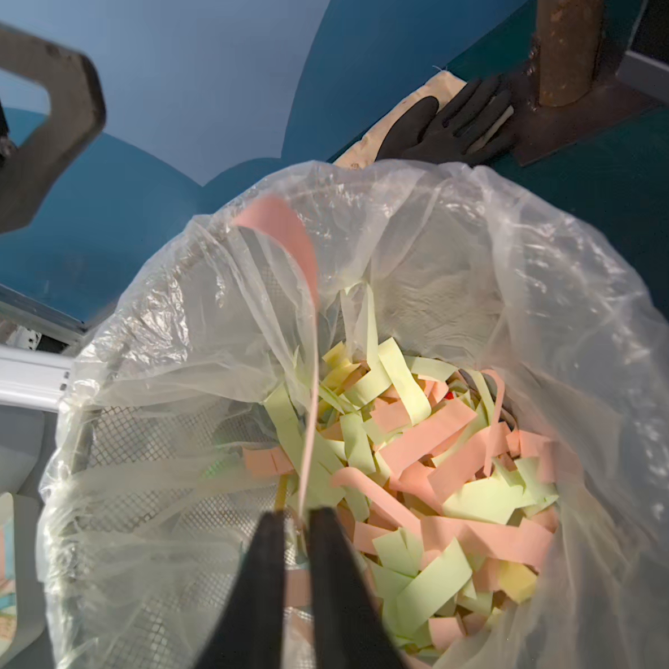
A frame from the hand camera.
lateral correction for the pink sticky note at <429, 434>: right
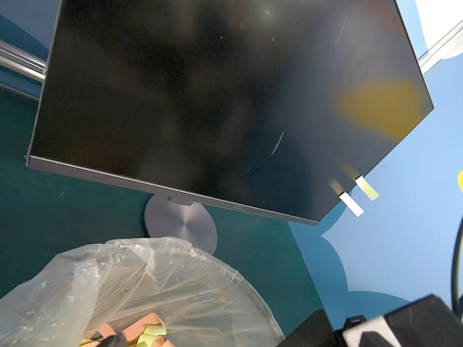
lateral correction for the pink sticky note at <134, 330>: left
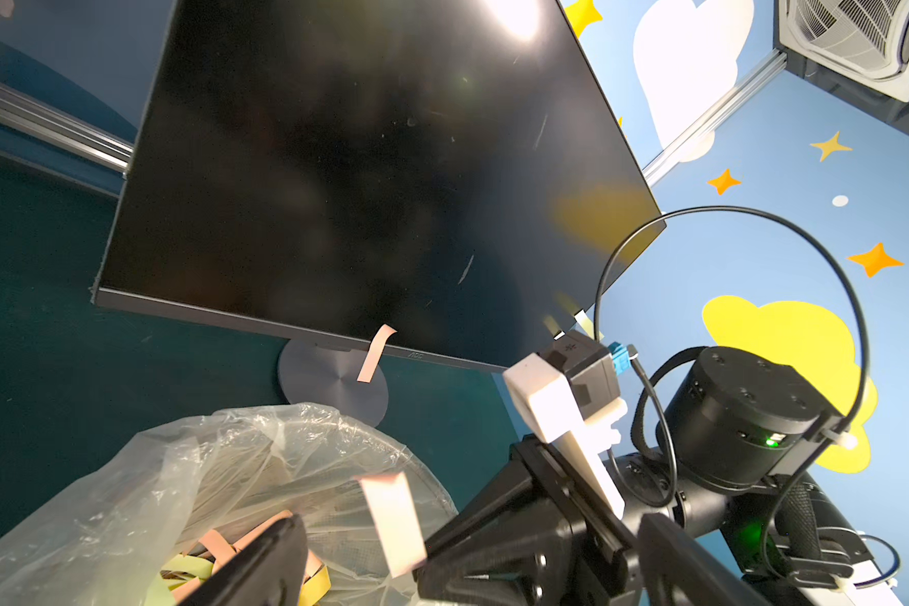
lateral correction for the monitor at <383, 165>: left
